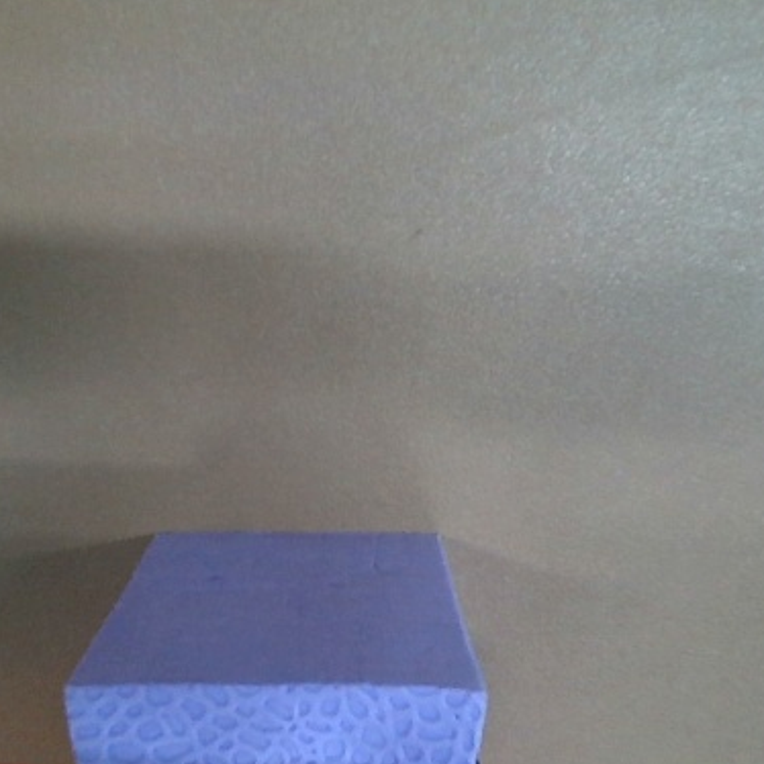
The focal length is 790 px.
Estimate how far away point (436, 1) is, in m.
0.14
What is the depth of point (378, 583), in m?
0.14
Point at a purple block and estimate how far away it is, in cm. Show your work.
Pixel: (276, 701)
Edge pixels: (72, 737), (481, 737)
Apparent size = 481 - 72 = 409 px
True size ≈ 5.9 cm
Distance from the camera = focal length · true size / apparent size = 790 · 5.9 / 409 = 11.4 cm
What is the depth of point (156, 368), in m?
0.16
